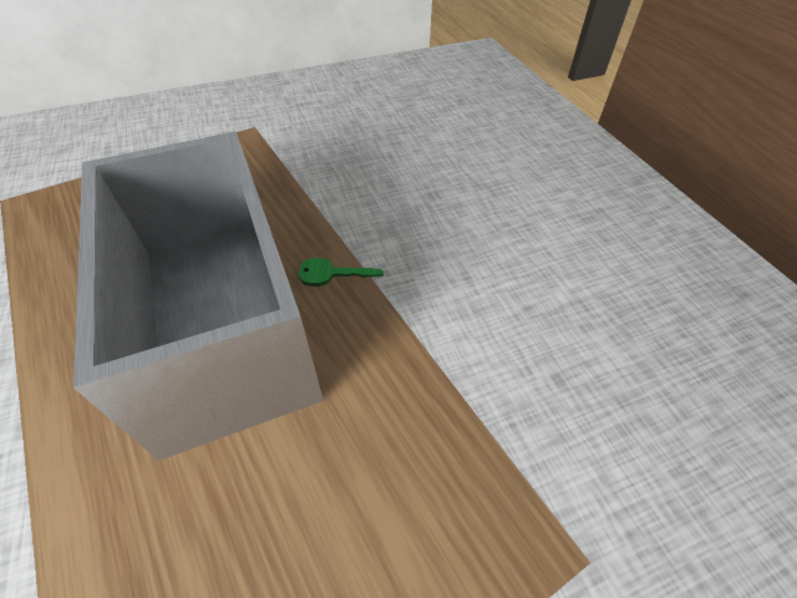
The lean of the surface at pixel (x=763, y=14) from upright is 0°.
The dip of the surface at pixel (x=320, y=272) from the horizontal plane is 0°.
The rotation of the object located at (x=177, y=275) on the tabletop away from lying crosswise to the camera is 67°.
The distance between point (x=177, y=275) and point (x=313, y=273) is 8.6 centimeters.
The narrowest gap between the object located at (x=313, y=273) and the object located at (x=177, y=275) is 1.1 centimeters.
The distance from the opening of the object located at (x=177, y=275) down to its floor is 6.9 centimeters.
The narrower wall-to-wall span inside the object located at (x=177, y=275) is 7.1 centimeters.
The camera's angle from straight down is 39°.
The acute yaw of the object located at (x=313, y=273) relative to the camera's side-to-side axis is 2°.
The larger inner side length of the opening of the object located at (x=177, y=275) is 13.7 centimeters.
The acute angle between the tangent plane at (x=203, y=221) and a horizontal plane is 90°.
